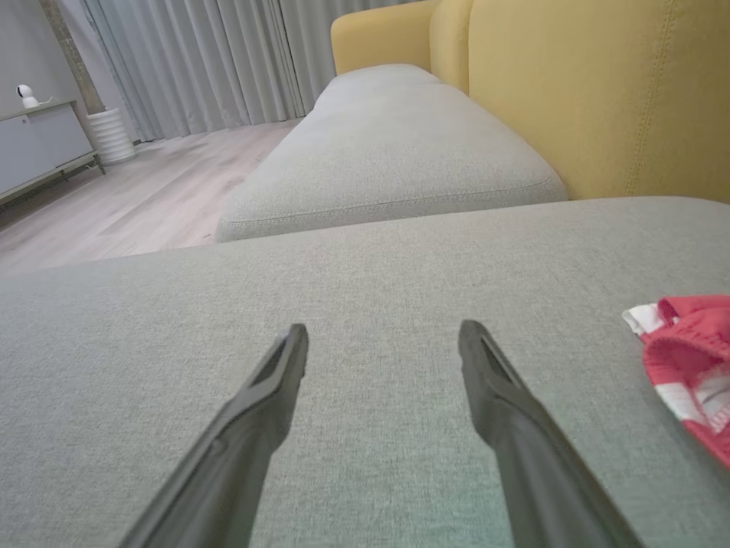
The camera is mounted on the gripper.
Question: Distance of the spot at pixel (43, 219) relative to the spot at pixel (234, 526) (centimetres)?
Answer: 262.8 cm

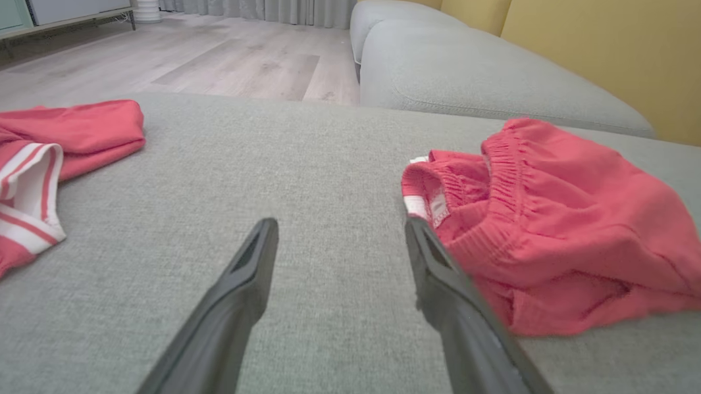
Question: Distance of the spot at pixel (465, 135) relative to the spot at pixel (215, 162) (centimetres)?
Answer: 25.2 cm

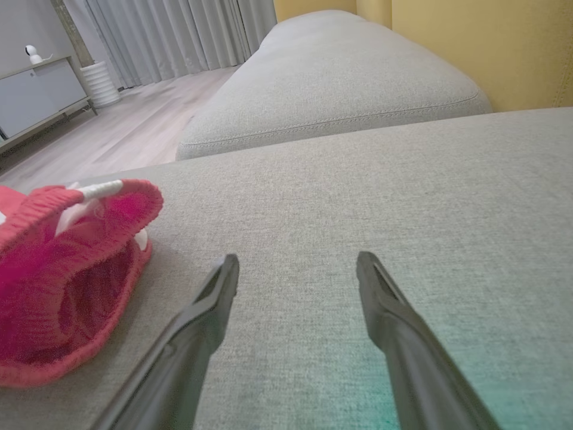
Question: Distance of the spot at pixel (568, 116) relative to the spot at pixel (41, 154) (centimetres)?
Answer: 267.2 cm

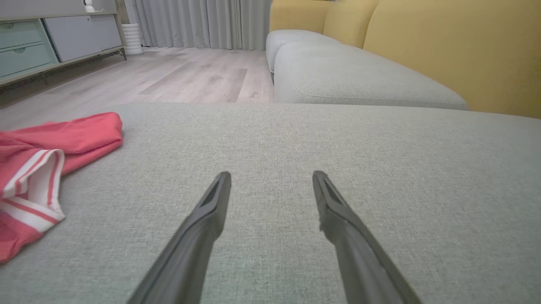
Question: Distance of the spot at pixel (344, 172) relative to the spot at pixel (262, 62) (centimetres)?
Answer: 265.6 cm

